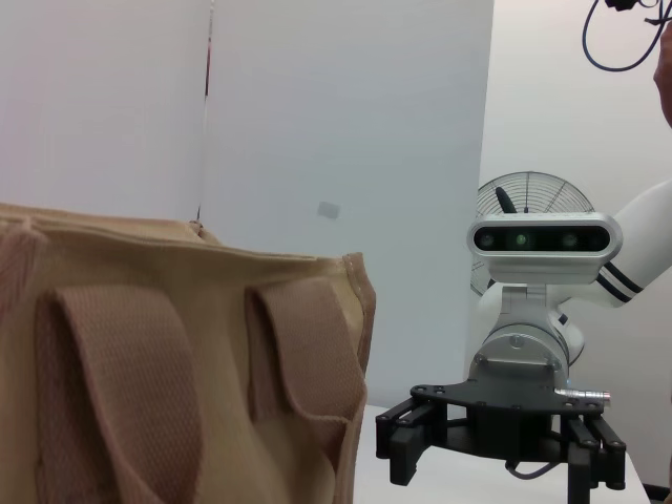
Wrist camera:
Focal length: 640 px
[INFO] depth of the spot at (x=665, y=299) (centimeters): 178
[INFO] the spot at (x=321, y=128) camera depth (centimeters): 89
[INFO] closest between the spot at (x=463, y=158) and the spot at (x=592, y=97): spot at (x=463, y=158)
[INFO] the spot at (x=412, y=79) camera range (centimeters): 85
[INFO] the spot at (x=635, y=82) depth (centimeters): 176
